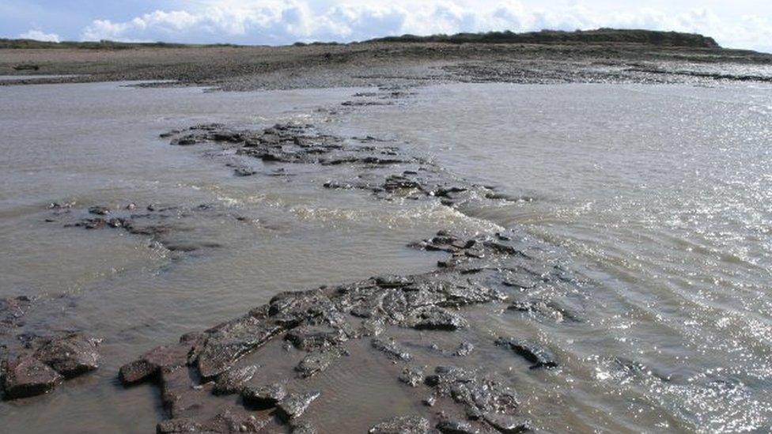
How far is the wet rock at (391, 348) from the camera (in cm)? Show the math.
Opposite edges: (373, 338), (411, 359)
Physical span ≈ 31.7 cm
Span in pixels = √((411 - 373)² + (359 - 338)²) = 43 px
Focal length ≈ 680 px
Depth = focal length × physical span / span in pixels = 680 × 31.7 / 43 = 501.3 cm
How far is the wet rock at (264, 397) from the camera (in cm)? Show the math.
Opposite edges: (242, 399), (287, 393)
Physical span ≈ 28.9 cm
Span in pixels = √((287 - 242)² + (399 - 393)²) = 45 px
Depth = focal length × physical span / span in pixels = 680 × 28.9 / 45 = 436.7 cm
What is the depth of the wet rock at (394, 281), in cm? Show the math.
Opposite edges: (375, 281), (414, 280)
Physical span ≈ 35.0 cm
Span in pixels = √((414 - 375)² + (281 - 280)²) = 39 px
Depth = focal length × physical span / span in pixels = 680 × 35.0 / 39 = 610.3 cm
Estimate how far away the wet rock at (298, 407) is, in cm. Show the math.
Opposite edges: (285, 417), (318, 391)
Physical span ≈ 26.1 cm
Span in pixels = √((318 - 285)² + (417 - 391)²) = 42 px
Depth = focal length × physical span / span in pixels = 680 × 26.1 / 42 = 422.6 cm
